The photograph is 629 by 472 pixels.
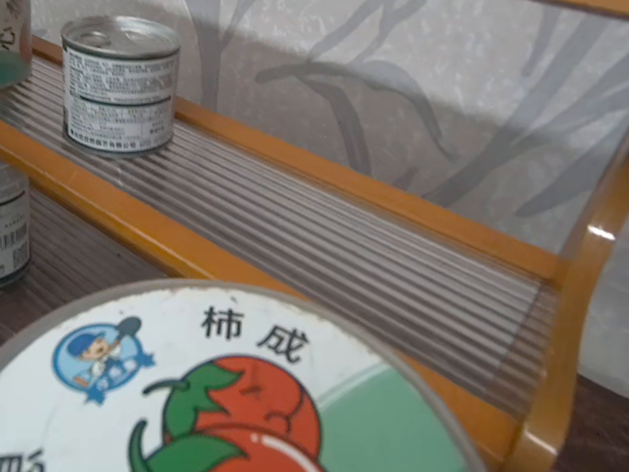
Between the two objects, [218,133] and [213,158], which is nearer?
[213,158]

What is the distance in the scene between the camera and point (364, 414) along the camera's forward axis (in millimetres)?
90

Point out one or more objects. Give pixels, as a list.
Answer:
- bottom tier (66, 297)

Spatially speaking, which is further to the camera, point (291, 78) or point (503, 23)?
point (291, 78)

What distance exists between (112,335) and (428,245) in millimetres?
239

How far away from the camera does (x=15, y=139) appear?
284mm

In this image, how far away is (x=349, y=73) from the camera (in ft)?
1.722

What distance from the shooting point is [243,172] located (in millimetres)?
323

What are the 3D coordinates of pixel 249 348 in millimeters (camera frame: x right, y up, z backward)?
(-13, -19, -96)

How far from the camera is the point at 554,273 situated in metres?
0.304

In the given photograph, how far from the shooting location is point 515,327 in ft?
0.891

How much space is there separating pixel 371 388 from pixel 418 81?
0.447 metres

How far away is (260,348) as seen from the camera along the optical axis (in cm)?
9.7

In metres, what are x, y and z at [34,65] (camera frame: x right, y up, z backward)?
(-0.240, 0.136, -0.396)

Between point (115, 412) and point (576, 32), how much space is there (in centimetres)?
46.5

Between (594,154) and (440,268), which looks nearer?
(440,268)

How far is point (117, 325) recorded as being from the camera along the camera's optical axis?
0.093 m
